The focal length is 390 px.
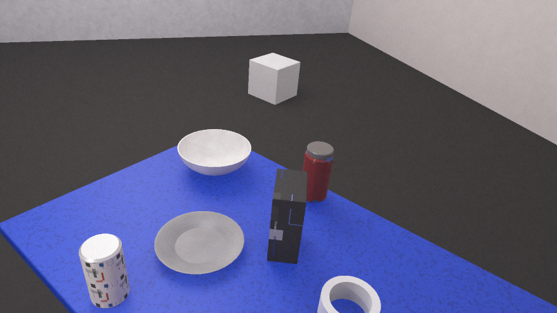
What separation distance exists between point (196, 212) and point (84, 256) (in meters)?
0.296

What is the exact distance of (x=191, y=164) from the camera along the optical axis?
996mm

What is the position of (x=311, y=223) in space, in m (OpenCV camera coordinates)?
(0.078, 0.157, 0.926)

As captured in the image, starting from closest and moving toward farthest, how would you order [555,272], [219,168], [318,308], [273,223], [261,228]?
[318,308] → [273,223] → [261,228] → [219,168] → [555,272]

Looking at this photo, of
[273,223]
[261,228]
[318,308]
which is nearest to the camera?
[318,308]

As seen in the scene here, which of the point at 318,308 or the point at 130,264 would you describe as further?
the point at 130,264

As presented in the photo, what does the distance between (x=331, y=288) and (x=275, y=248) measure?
0.471 ft

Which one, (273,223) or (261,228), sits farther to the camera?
(261,228)

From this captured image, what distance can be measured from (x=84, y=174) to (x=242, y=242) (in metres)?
1.486

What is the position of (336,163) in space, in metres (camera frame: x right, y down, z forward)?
(0.339, 0.038, 2.292)

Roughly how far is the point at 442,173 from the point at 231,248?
1809 mm

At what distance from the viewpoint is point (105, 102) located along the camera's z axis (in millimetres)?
2706

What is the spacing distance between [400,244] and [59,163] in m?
1.859

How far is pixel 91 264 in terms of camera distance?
0.628 m

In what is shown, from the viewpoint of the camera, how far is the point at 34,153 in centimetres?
212.1

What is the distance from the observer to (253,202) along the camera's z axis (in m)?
0.975

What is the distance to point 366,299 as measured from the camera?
2.351 feet

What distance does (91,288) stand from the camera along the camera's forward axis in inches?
26.17

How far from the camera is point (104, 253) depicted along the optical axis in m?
0.640

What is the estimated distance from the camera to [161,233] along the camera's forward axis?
0.834 metres

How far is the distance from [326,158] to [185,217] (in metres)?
0.349

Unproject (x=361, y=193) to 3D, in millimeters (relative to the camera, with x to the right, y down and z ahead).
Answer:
(435, 194, 2059)
